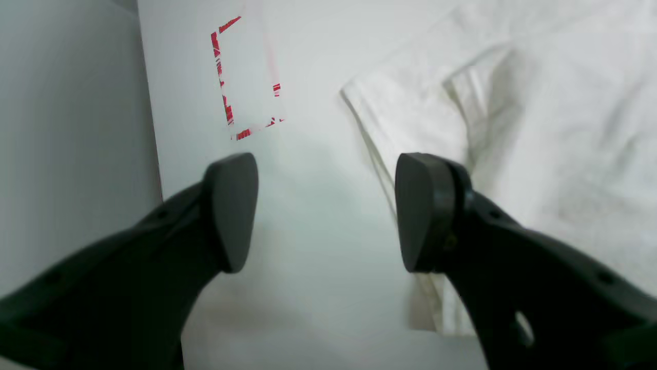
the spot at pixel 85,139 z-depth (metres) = 0.50
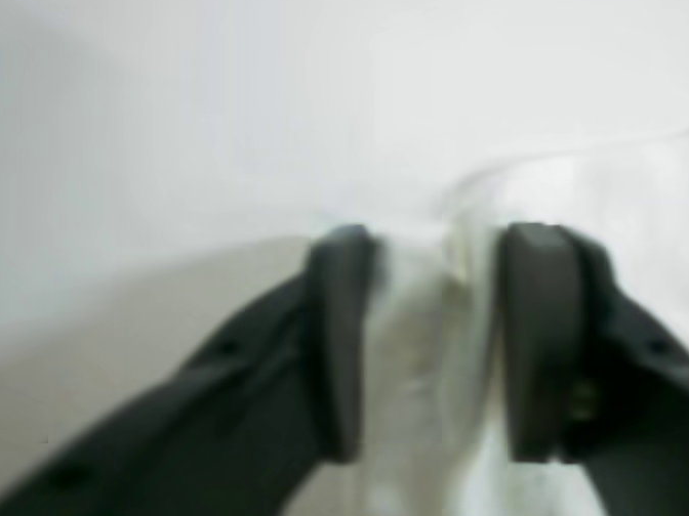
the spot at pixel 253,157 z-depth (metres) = 0.13
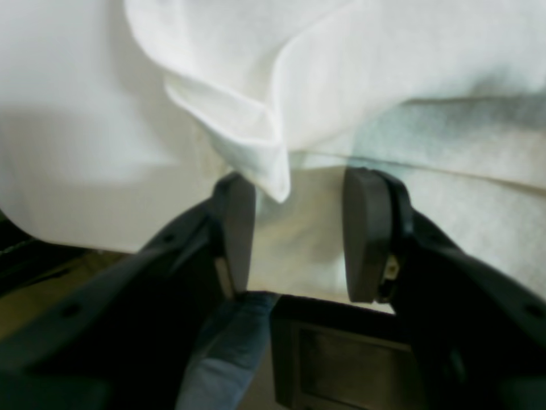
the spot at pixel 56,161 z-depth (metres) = 0.20
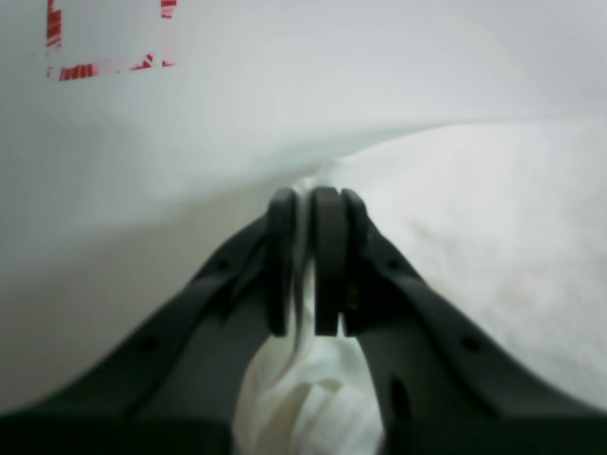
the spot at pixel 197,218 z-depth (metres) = 0.18
